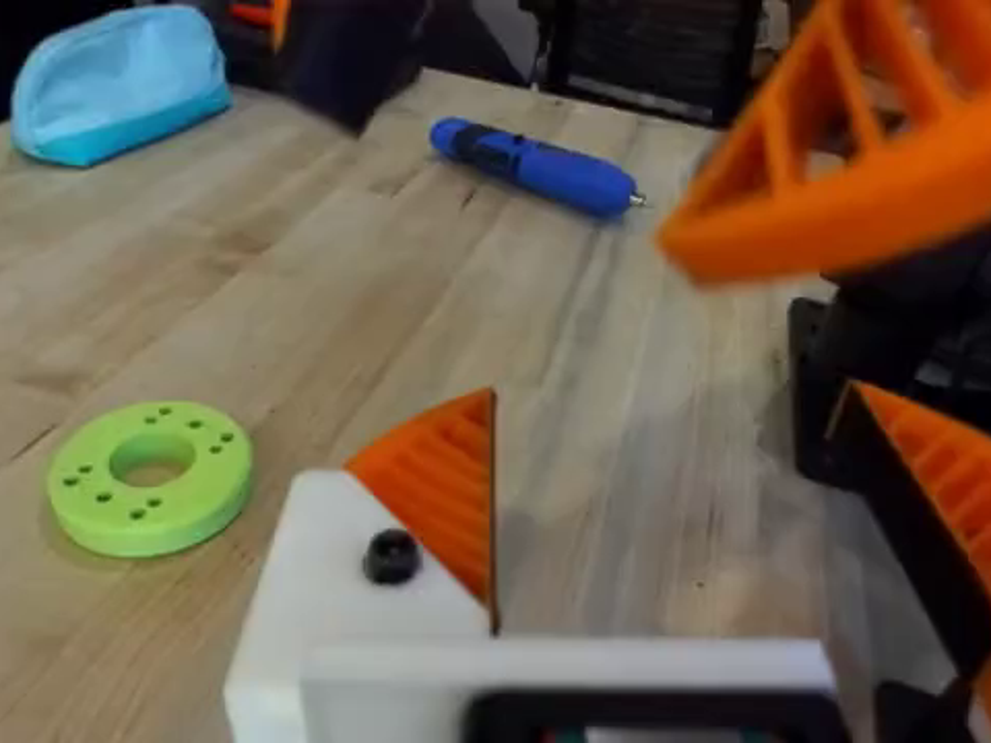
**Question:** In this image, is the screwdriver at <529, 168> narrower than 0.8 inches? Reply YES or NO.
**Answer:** NO

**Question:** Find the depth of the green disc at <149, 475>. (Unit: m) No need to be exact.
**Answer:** It's 0.36 metres away.

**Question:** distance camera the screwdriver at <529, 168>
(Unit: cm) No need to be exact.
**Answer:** Around 66 centimetres.

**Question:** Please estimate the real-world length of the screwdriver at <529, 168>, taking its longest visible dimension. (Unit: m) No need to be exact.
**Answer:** It measures roughly 0.21 metres.

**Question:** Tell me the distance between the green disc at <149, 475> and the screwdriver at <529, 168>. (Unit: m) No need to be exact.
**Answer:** Close to 0.43 metres.

